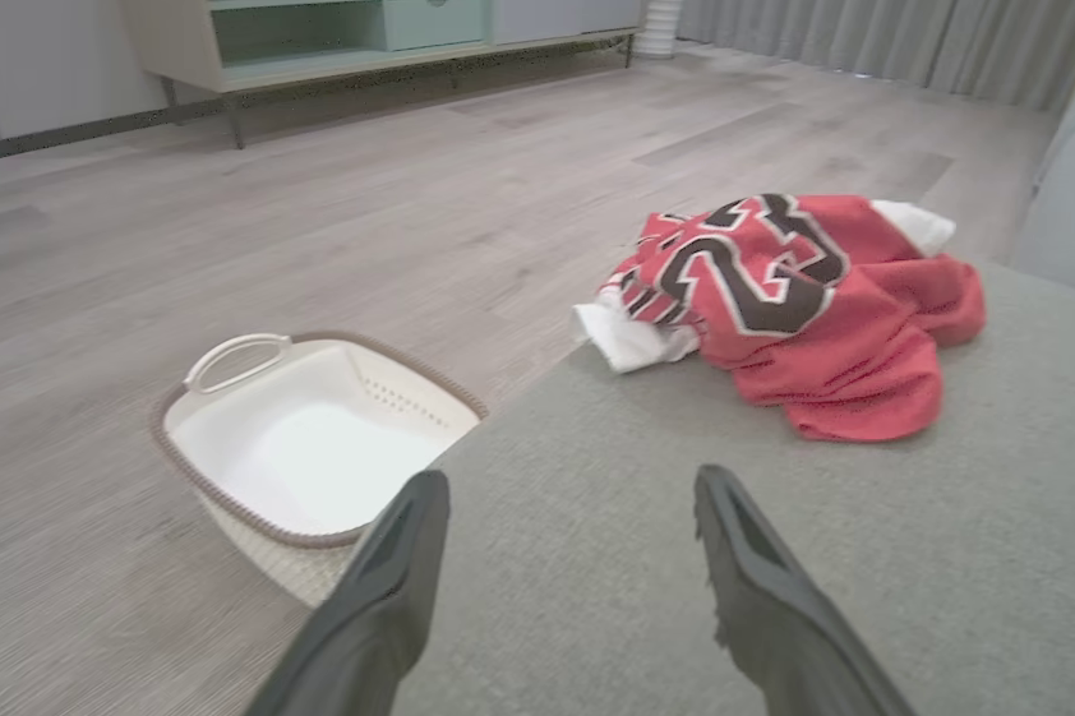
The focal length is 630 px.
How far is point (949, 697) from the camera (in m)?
0.18
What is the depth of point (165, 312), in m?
1.01
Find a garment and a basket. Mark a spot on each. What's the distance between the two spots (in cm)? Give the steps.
Garment: at (799, 296), depth: about 26.0 cm
Basket: at (313, 439), depth: about 66.3 cm
Difference across the image: about 37.3 cm
Depth difference = 66.3 - 26.0 = 40.3 cm
Distance = sqrt(difference across the image^2 + depth difference^2) = sqrt(37.3^2 + 40.3^2) = 54.9 cm
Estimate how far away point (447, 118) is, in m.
2.00
